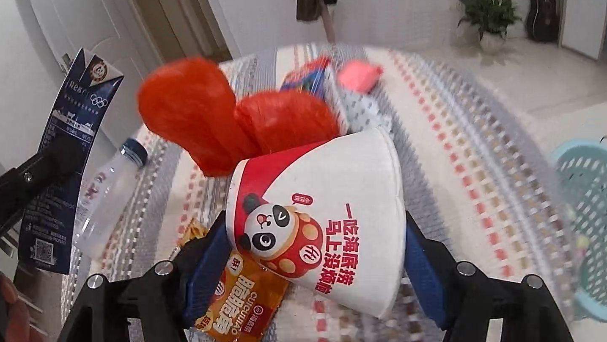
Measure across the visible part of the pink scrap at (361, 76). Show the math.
Actual span: about 4.2 cm
Opposite edges: (339, 69), (377, 82)
Apparent span = sqrt((377 - 339)^2 + (82 - 69)^2) = 40 px
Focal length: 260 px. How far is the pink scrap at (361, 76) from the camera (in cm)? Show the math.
Depth = focal length * actual span / apparent span = 260 * 4.2 / 40 = 27.3 cm
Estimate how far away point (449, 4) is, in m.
1.492
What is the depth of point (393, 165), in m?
0.106
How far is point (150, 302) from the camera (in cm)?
5.3
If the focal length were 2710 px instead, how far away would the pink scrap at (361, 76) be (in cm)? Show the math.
Depth = focal length * actual span / apparent span = 2710 * 4.2 / 40 = 284.6 cm
